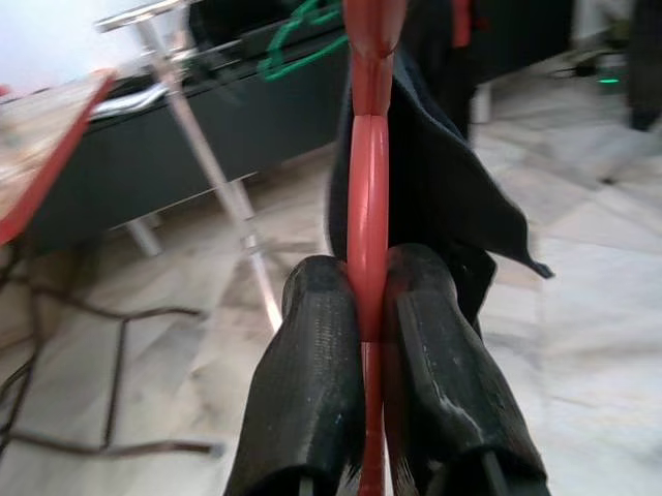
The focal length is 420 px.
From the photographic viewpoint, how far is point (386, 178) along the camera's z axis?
9.6 centimetres

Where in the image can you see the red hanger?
(366, 208)

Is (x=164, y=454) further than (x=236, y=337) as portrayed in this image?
No

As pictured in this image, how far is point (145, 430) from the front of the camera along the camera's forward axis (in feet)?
3.077

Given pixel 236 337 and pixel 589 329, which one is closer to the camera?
pixel 589 329

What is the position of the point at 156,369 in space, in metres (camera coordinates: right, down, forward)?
(-0.468, 0.318, 1.082)

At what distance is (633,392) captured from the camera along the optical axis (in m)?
0.804

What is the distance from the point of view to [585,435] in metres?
0.766

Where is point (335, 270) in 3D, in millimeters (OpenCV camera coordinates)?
(0, 5, 90)

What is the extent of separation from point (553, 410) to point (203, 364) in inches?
31.72

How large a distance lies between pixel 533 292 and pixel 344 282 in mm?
1037

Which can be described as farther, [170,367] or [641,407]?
[170,367]

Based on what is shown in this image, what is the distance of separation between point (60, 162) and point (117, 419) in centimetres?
69.3

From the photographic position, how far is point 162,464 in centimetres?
86.5

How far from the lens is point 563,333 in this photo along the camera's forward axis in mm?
907

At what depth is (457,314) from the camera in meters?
0.071

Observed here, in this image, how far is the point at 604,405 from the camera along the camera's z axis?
79.6 cm

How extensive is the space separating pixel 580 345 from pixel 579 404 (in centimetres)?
13.1
